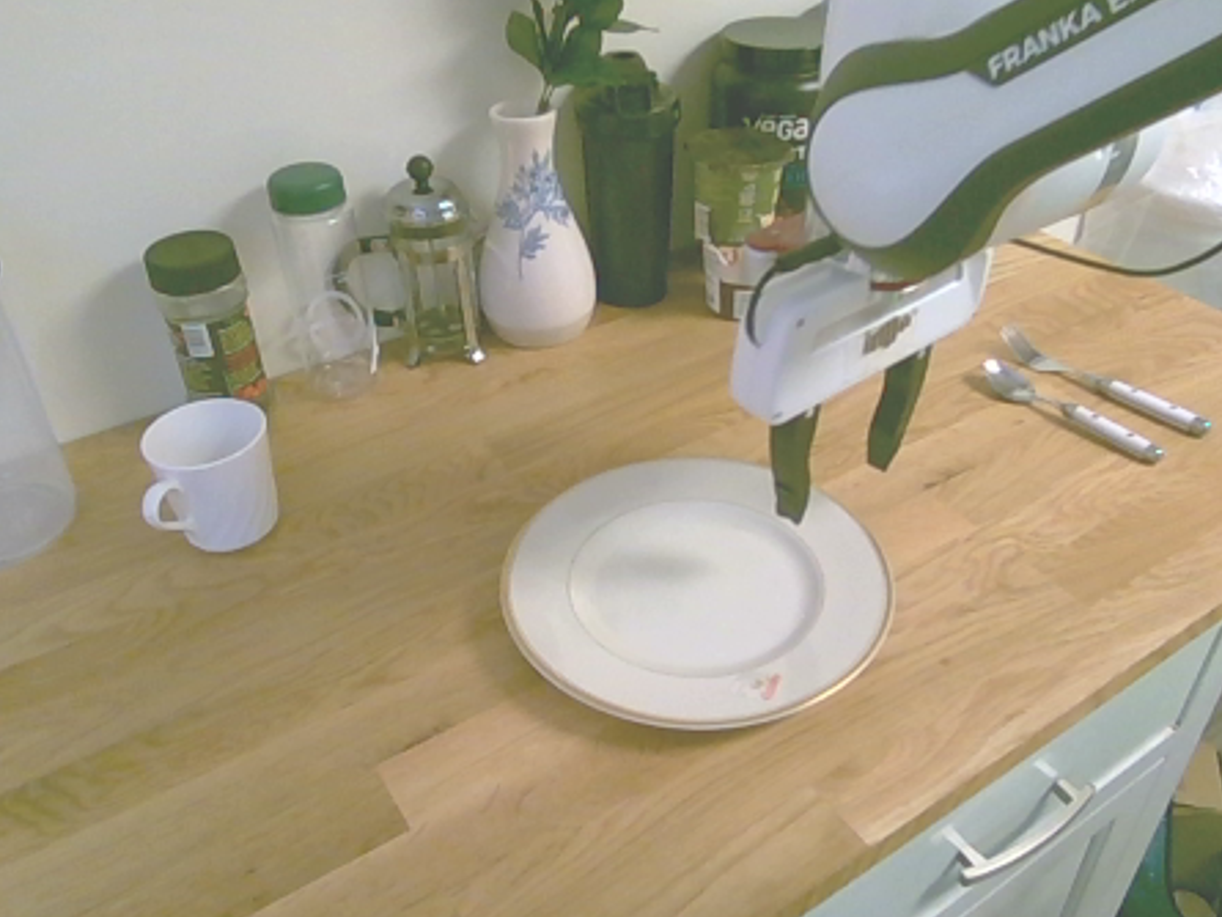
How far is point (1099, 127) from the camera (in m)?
0.380
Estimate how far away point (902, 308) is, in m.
0.643
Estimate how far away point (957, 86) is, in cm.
41.0
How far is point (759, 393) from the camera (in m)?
0.603
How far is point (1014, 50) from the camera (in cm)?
38.9
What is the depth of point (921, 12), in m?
0.513
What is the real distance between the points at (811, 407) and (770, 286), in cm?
9.7
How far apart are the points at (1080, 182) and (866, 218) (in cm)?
10.2
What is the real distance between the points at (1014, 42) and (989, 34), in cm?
1.1
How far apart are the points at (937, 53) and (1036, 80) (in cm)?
4.4
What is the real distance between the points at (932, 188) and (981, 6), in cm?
13.4
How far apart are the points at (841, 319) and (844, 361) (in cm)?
2.8
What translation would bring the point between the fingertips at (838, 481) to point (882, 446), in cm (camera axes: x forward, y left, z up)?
1.3, -3.3, 2.4
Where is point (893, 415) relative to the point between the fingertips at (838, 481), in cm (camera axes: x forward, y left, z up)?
-0.5, -3.6, 4.4
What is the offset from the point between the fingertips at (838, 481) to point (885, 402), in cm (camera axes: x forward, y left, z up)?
-0.4, -3.0, 5.3
